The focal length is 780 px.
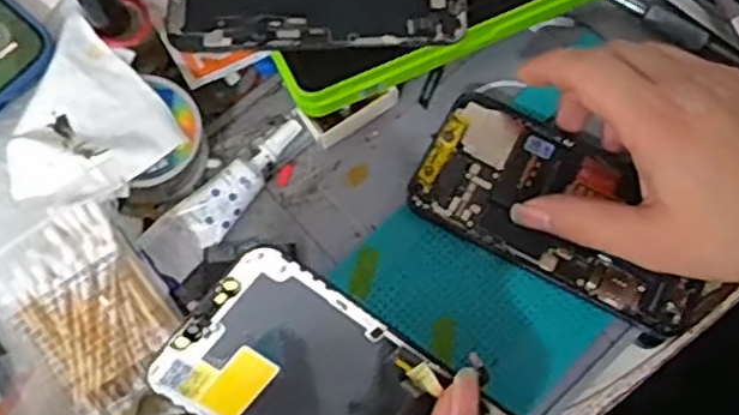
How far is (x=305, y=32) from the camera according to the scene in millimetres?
379

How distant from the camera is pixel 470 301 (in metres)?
0.37

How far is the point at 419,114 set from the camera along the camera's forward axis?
0.41 metres

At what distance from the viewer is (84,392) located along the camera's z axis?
33.5 cm

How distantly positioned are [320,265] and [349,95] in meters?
0.08

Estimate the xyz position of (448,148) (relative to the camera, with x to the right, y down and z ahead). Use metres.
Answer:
(0.039, -0.030, 0.389)

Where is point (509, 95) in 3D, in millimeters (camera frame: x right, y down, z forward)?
(73, -58, 402)

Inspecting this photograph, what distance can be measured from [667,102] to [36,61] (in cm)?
28.1

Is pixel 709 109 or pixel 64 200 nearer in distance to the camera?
pixel 709 109

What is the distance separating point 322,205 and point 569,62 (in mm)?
139

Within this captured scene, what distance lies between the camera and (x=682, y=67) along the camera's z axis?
32.8cm

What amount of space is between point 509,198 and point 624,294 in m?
0.07

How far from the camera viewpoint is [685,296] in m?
0.36

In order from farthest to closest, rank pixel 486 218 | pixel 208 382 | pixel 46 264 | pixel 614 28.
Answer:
pixel 614 28
pixel 486 218
pixel 46 264
pixel 208 382

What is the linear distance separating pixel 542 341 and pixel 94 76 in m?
0.24

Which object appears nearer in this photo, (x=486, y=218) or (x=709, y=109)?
(x=709, y=109)

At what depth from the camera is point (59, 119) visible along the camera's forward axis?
0.36 metres

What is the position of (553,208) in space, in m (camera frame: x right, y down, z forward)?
(0.083, 0.000, 0.347)

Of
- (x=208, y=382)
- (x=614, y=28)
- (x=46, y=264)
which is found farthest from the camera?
(x=614, y=28)

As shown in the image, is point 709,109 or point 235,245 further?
point 235,245

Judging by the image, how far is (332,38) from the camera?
1.240ft

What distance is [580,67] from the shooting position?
33.5 centimetres

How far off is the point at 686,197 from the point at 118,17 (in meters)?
0.27
